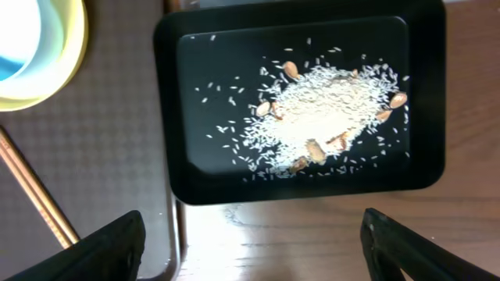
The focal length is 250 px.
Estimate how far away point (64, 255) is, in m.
0.065
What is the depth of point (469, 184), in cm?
28.9
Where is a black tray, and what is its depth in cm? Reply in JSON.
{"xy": [389, 30], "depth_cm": 26.7}
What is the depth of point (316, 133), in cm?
27.7
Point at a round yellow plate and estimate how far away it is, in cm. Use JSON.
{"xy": [56, 75], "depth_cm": 27.0}
